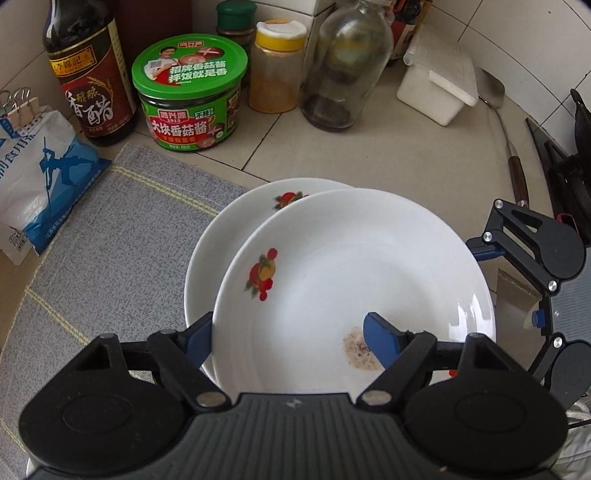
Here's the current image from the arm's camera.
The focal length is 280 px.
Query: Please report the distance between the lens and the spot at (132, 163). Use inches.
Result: 8.9
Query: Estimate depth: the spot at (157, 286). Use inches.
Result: 7.6
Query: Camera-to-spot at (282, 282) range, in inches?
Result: 6.3
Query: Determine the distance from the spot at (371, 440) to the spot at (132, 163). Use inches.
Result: 10.8
